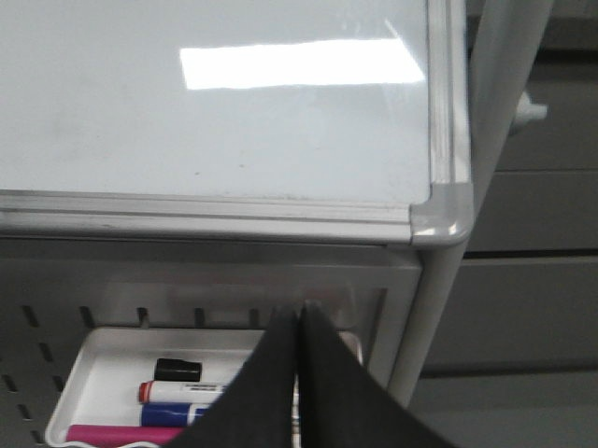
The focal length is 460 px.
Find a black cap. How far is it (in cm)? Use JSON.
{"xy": [177, 370], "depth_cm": 32.7}
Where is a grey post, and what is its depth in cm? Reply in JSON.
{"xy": [486, 139], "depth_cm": 23.4}
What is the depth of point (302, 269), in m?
0.293
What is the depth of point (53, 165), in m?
0.224
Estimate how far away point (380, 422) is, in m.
0.067
